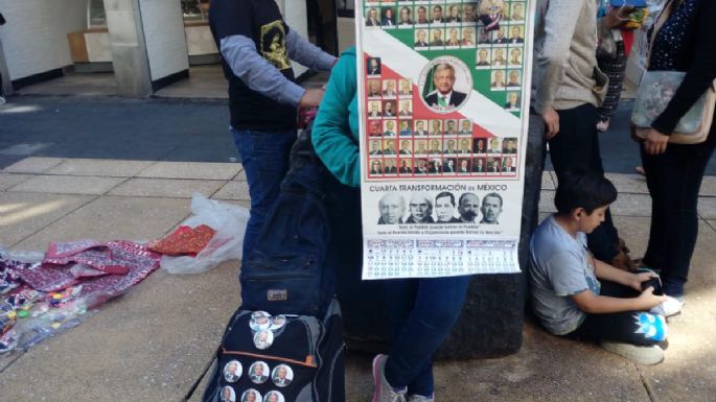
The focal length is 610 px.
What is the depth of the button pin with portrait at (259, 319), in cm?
192.5
